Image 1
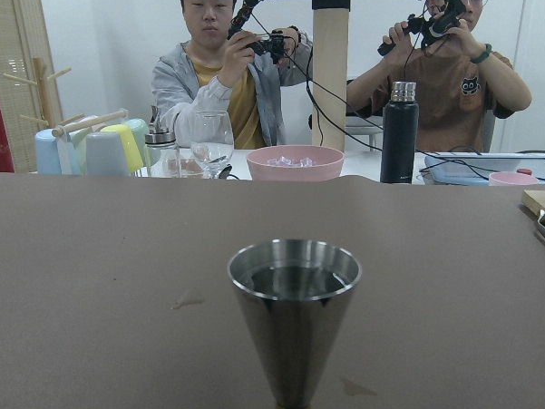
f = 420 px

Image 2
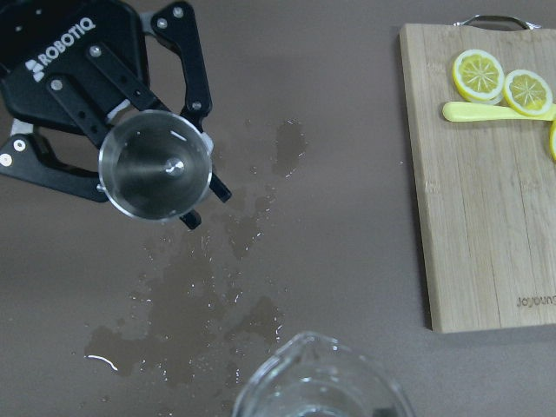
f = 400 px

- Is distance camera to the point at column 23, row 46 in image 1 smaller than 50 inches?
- No.
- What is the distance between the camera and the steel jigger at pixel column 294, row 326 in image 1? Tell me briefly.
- Somewhere near 5.3 inches.
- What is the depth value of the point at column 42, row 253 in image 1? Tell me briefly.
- The point at column 42, row 253 in image 1 sits about 16.9 inches away.
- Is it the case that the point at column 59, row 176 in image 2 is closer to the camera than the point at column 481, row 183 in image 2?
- Yes.
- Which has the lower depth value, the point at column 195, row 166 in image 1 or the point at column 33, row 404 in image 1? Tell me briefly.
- Closer: the point at column 33, row 404 in image 1
